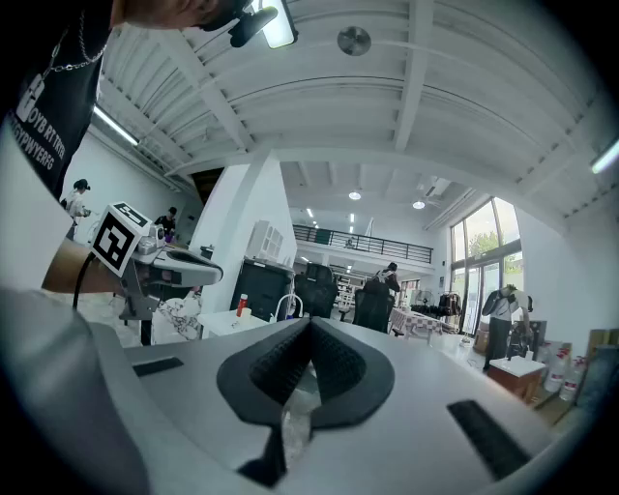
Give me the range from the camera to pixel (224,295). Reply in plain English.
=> Relative to the camera, pixel (224,295) sits at a depth of 133.3 centimeters.
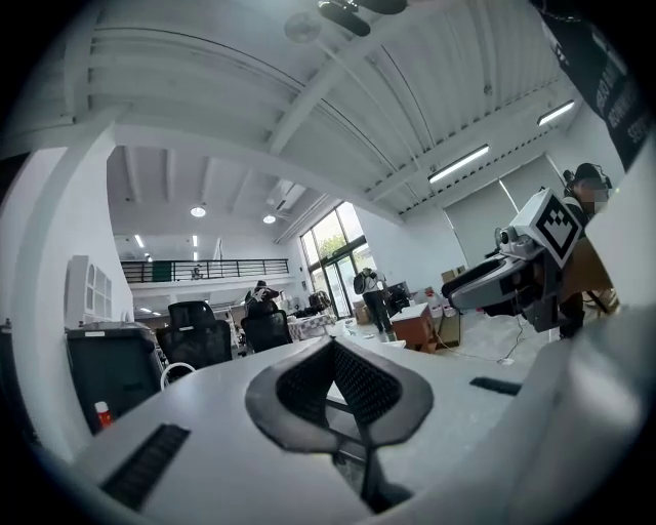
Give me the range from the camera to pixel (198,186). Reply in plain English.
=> Relative to the camera, pixel (198,186) sits at a depth of 459.5 centimeters.
